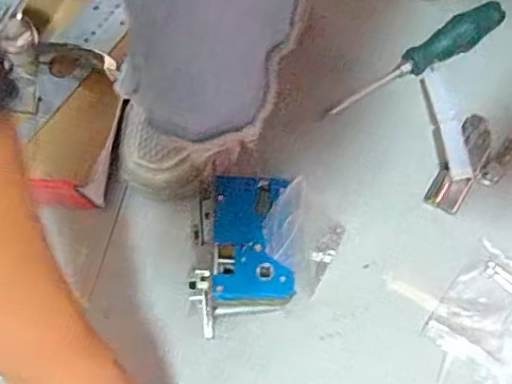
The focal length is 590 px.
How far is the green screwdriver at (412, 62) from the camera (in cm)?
53.8
